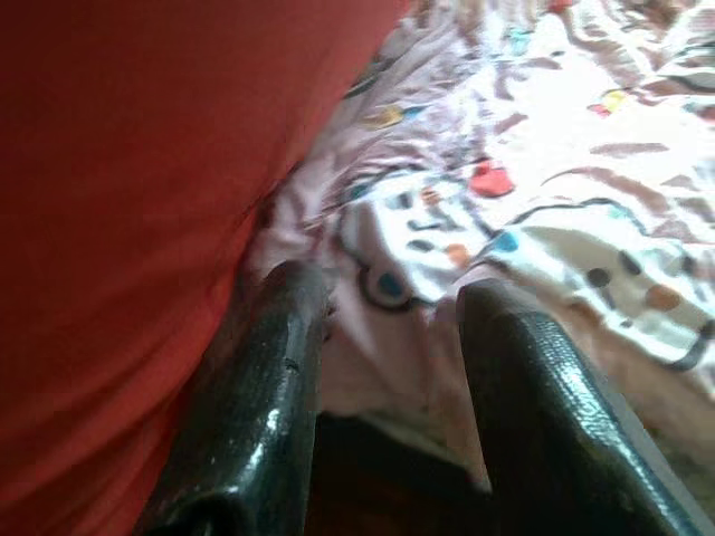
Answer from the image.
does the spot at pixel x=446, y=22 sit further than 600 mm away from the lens yes
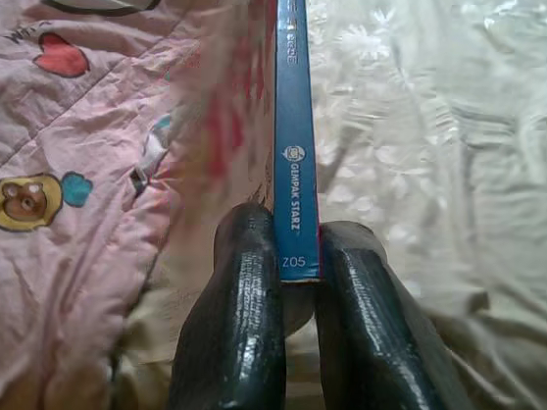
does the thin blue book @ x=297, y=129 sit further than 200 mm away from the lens no
